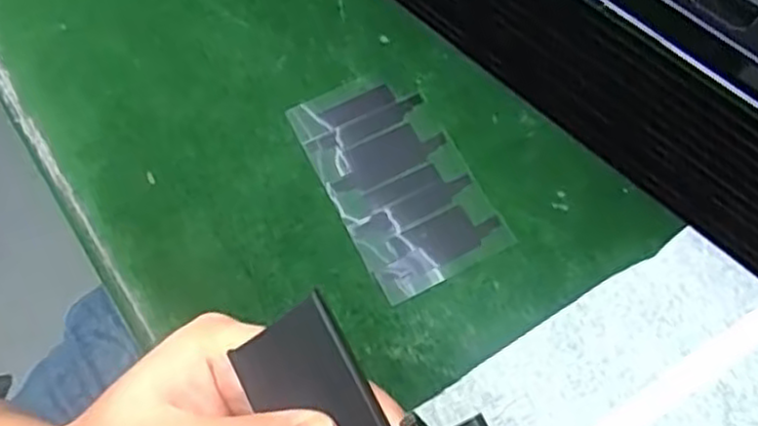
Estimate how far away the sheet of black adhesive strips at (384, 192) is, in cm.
29.9
